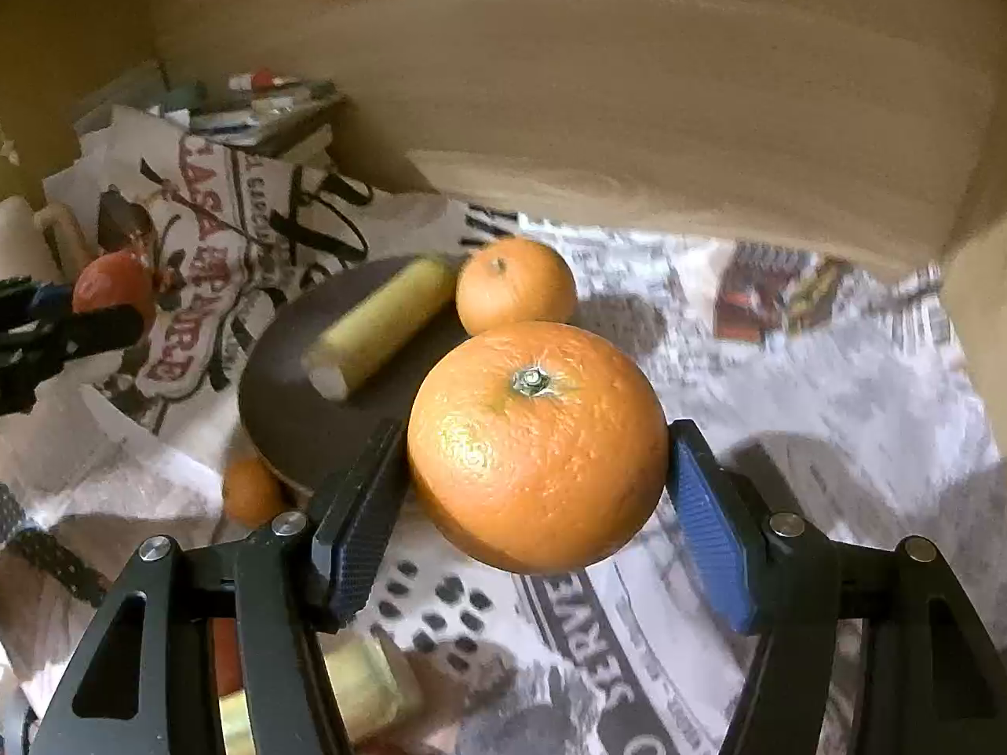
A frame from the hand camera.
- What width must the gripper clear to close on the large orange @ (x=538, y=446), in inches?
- 2.2 in
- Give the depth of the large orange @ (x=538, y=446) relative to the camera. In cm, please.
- 9.0 cm
